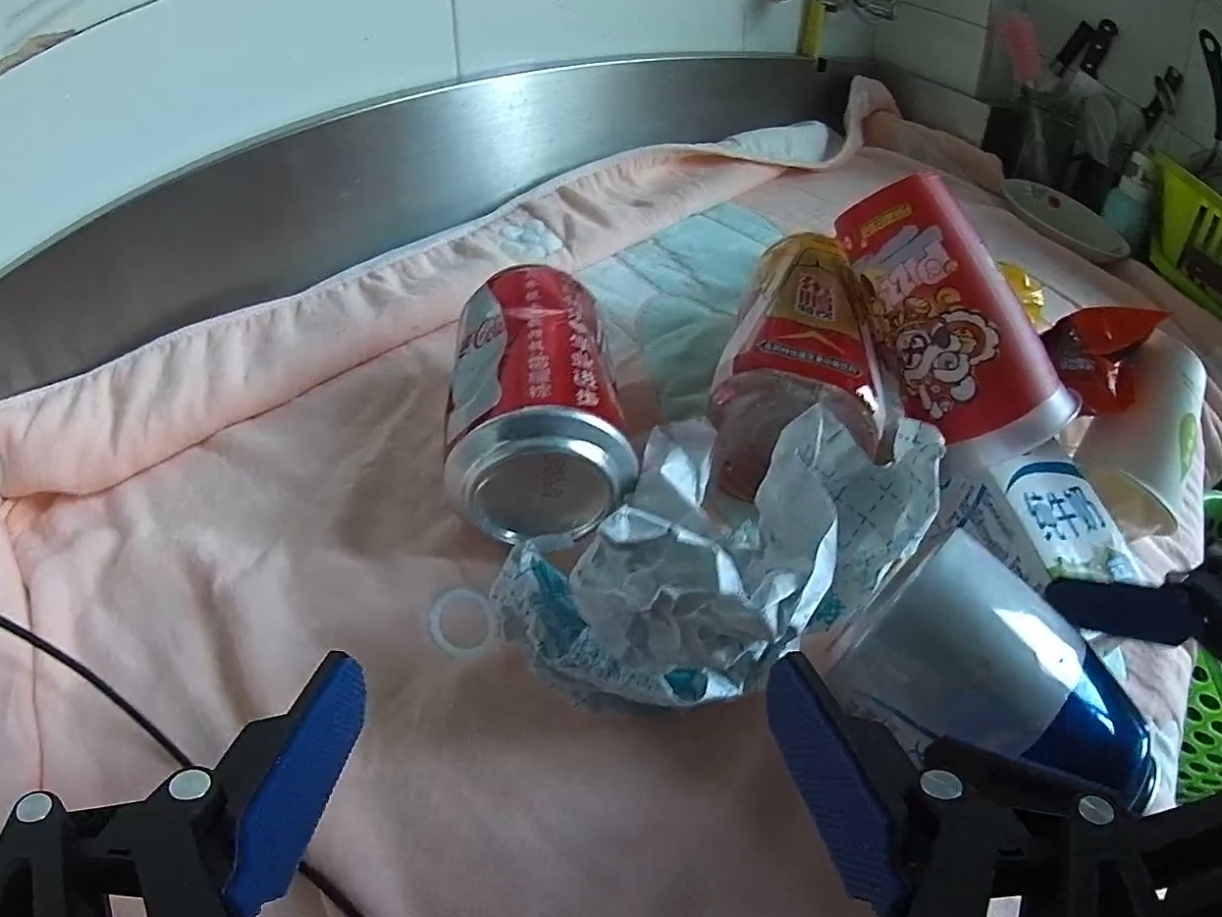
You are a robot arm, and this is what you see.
Width-wise, the red cola can at 538,460 comes in at 5.8 centimeters.
